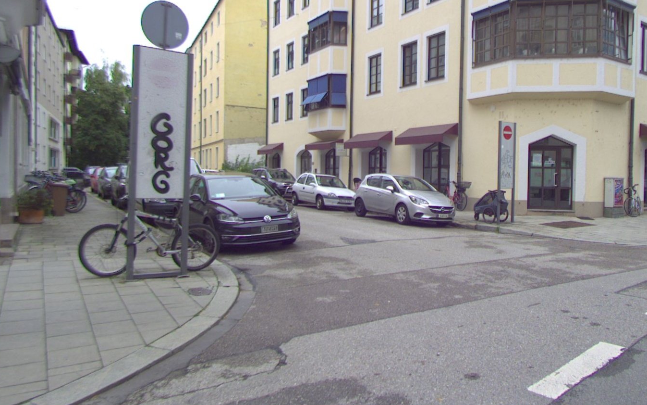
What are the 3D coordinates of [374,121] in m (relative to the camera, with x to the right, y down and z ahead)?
(2.51, -3.78, 22.94)

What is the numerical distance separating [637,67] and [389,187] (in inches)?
380

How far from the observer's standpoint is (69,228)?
11296 millimetres

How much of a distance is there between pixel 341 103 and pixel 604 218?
14.3 meters

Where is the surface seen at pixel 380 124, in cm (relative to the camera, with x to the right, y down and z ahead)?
(274, -358, 2250)

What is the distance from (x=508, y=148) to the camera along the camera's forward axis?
13565 millimetres

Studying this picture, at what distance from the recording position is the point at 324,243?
992cm

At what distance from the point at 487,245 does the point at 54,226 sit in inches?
386

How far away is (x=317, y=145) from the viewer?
86.8ft

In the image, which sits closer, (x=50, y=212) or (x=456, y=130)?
(x=50, y=212)

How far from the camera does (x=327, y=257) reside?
836cm

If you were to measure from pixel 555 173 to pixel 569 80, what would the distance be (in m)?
3.05

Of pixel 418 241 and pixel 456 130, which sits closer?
pixel 418 241

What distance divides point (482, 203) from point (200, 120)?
45602 mm

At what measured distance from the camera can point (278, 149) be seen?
33133mm

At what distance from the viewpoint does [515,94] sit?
15355 mm

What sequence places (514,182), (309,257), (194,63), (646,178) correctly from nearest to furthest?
(194,63), (309,257), (514,182), (646,178)

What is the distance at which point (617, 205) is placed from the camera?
15.1m

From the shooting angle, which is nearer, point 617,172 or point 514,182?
point 514,182

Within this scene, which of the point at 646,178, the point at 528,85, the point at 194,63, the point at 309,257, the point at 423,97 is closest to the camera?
the point at 194,63

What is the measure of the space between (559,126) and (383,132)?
8558 millimetres

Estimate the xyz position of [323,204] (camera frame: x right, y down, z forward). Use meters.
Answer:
(0.03, 0.05, 18.44)

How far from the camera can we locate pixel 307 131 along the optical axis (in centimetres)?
2938
